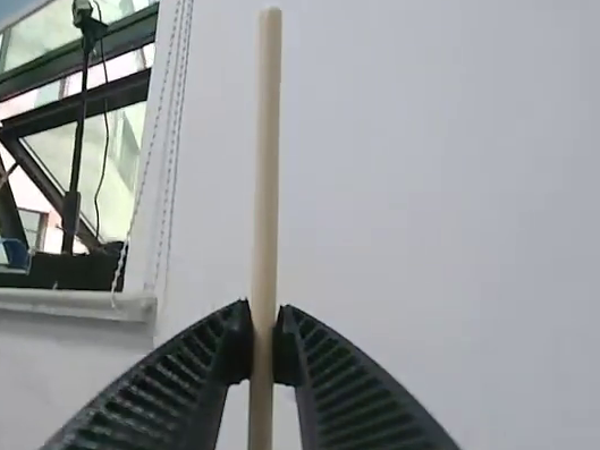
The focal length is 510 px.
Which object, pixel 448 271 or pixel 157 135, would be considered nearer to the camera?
pixel 448 271

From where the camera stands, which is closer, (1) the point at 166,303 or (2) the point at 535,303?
(2) the point at 535,303

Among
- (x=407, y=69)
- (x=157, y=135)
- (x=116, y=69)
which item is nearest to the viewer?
(x=407, y=69)

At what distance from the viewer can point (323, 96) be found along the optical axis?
46.1 cm

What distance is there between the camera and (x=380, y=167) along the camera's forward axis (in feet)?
1.369

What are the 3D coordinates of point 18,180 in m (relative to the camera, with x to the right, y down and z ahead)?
(-0.630, -0.099, 1.127)

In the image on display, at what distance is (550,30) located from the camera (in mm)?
373

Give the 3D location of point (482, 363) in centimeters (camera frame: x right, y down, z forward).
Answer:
(12.1, 9.2, 35.4)

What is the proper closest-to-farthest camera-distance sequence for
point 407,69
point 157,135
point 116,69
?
point 407,69 < point 157,135 < point 116,69

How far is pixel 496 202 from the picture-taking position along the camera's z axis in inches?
14.43

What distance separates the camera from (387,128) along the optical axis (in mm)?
422

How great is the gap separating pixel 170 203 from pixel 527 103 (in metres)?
0.342

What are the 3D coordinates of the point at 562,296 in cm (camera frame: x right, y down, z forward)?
(16.4, 4.4, 33.5)

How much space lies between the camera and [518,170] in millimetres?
363

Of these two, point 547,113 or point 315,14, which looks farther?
point 315,14

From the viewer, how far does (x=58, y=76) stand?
1.122 m

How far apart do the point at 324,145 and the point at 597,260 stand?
0.722ft

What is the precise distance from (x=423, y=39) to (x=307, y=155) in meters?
0.135

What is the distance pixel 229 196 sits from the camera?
0.493m

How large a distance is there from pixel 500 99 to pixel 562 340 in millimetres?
171

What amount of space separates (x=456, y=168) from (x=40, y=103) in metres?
1.063

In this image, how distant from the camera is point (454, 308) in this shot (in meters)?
0.368

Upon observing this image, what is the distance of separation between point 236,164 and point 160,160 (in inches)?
4.12
